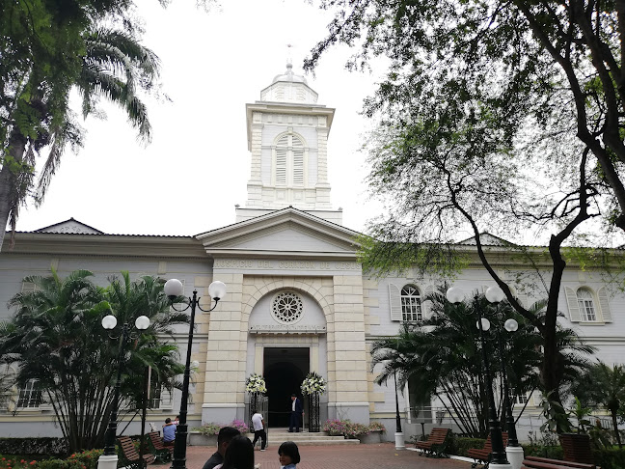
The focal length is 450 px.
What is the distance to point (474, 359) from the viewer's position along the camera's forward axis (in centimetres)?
1417

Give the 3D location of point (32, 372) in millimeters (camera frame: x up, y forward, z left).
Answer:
(-4187, 13750, 8475)

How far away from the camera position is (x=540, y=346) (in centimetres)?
1593

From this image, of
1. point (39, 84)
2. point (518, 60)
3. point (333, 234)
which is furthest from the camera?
point (333, 234)

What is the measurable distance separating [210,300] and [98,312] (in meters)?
7.50

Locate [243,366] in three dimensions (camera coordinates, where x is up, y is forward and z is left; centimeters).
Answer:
(-563, 1944, 295)

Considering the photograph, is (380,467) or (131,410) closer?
(380,467)

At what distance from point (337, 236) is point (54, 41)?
17.0 meters

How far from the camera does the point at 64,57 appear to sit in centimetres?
574

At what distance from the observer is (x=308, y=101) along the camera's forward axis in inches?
1083

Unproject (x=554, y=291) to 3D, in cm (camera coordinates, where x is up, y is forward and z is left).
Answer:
(-143, 1131, -601)

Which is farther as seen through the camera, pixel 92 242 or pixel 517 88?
pixel 92 242

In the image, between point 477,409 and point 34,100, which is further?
point 477,409

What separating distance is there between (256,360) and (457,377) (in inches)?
342

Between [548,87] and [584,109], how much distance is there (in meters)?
2.15

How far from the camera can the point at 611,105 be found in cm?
784

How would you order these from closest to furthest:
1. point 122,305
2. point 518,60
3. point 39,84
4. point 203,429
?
point 39,84 → point 518,60 → point 122,305 → point 203,429

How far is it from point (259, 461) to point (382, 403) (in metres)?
8.26

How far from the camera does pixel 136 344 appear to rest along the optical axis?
13.2 m

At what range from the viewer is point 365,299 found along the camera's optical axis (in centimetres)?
2169

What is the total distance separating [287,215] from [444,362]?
10.1 meters

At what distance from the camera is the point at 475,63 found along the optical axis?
10.6 m

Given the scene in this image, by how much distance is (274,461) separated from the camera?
13.1 m
